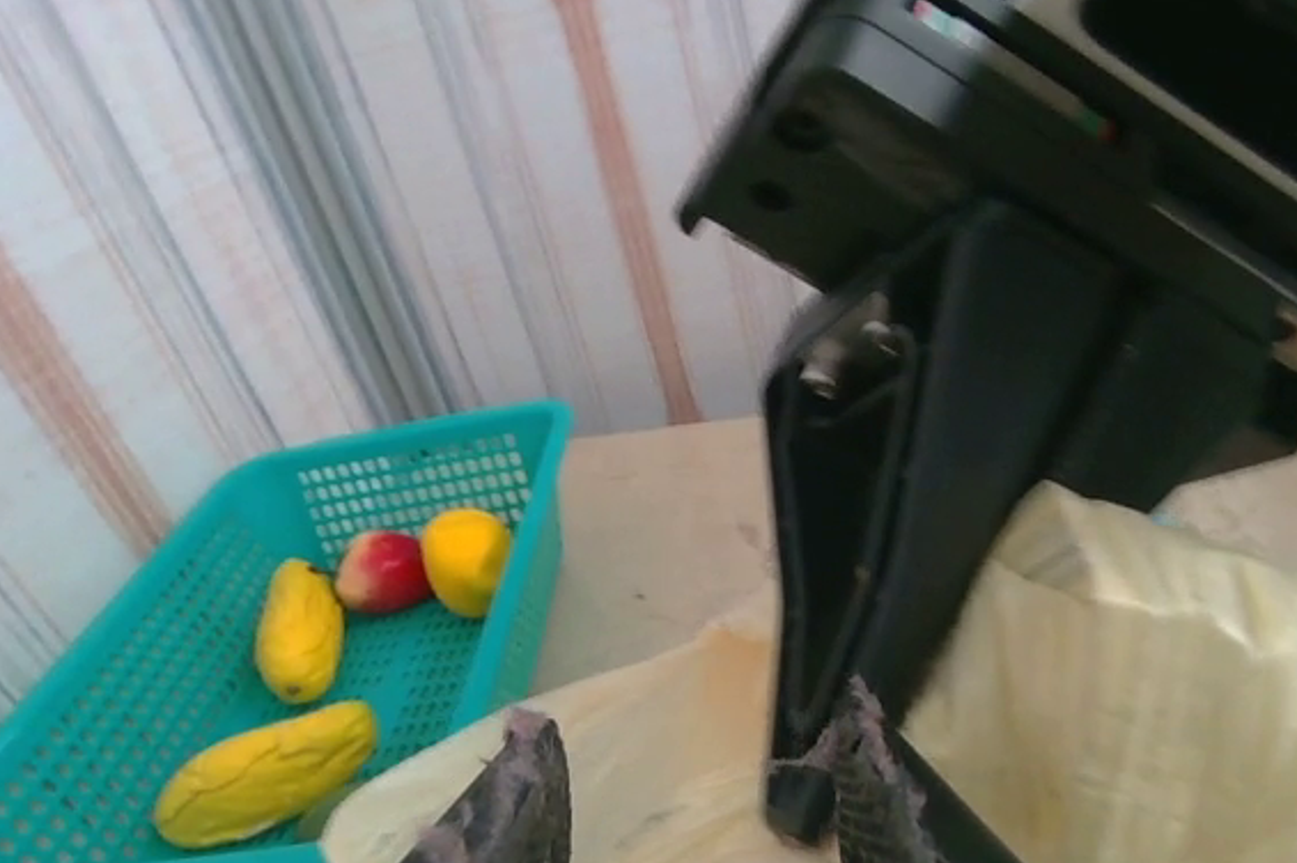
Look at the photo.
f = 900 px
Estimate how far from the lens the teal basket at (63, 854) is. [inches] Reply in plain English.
Relative to the camera, the teal basket at (63, 854) sits at a depth of 17.1 inches.
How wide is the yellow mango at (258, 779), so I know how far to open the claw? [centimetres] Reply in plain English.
The width of the yellow mango at (258, 779) is 5.0 centimetres.
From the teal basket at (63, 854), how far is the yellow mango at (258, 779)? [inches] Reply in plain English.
Straight-line distance, the teal basket at (63, 854) to the yellow mango at (258, 779): 3.7 inches.
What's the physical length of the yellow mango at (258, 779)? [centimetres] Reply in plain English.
The true length of the yellow mango at (258, 779), not its pixel size, is 12.5 centimetres.
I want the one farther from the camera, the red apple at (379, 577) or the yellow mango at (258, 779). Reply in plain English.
For the red apple at (379, 577) versus the yellow mango at (258, 779), the deeper object is the red apple.
